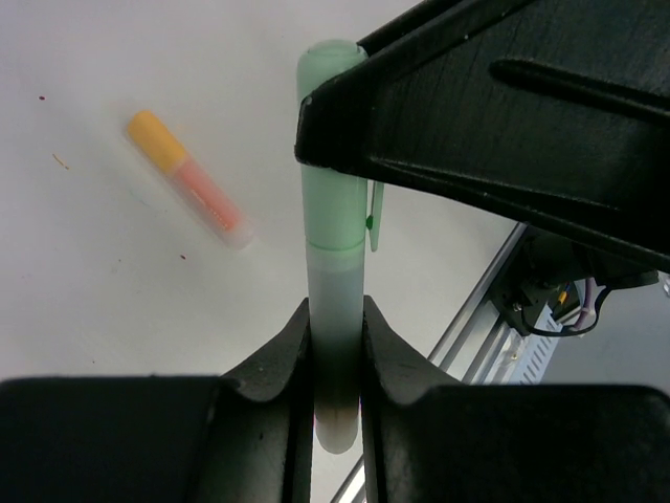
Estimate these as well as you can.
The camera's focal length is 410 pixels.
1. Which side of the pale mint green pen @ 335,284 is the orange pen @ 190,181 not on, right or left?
right
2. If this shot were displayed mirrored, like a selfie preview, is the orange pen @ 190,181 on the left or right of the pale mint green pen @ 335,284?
right
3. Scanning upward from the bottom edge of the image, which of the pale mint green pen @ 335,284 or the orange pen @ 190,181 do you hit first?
the pale mint green pen
